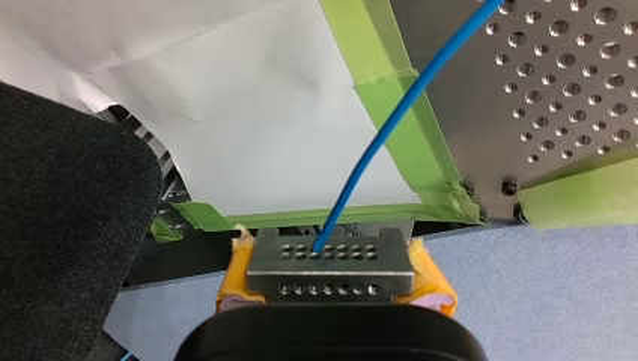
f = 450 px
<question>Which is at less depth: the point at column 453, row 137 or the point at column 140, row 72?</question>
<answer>the point at column 453, row 137</answer>
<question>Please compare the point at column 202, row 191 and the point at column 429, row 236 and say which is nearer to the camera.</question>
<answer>the point at column 429, row 236</answer>
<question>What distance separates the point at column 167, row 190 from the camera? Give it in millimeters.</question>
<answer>approximately 527 millimeters</answer>
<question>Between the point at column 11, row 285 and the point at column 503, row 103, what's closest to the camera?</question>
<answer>the point at column 503, row 103</answer>
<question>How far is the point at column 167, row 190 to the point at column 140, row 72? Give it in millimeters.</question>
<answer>approximately 177 millimeters</answer>
